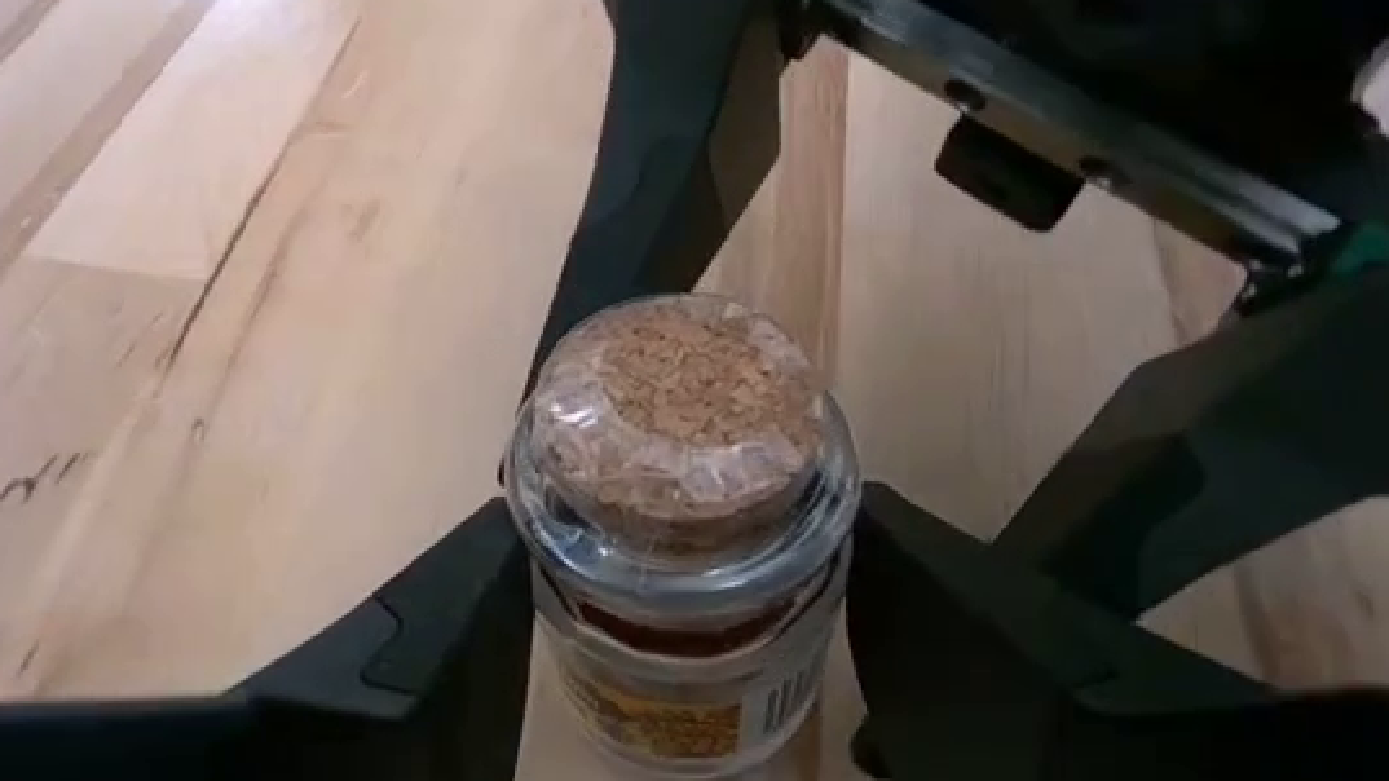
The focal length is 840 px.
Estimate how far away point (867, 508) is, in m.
0.097
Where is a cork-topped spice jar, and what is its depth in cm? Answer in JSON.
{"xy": [684, 474], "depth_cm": 7.9}
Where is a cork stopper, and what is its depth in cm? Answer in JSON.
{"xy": [678, 409], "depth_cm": 8.4}
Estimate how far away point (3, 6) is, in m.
0.237
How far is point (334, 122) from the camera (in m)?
0.208
